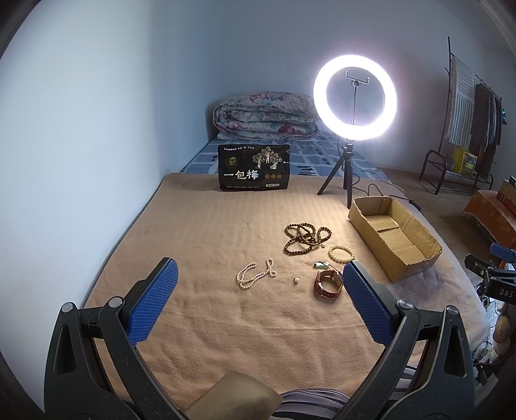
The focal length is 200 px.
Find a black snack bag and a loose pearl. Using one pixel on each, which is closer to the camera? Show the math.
Black snack bag: at (254, 167), depth ≈ 64.1 cm
Loose pearl: at (296, 280), depth ≈ 36.3 cm
Comparison: 36.3 < 64.1
Closer: loose pearl
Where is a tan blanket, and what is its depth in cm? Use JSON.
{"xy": [210, 226], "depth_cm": 50.6}
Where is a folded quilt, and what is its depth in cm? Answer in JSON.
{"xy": [264, 116], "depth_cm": 121.3}
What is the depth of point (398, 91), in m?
1.38
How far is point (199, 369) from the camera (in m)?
0.21
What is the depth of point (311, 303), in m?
0.32
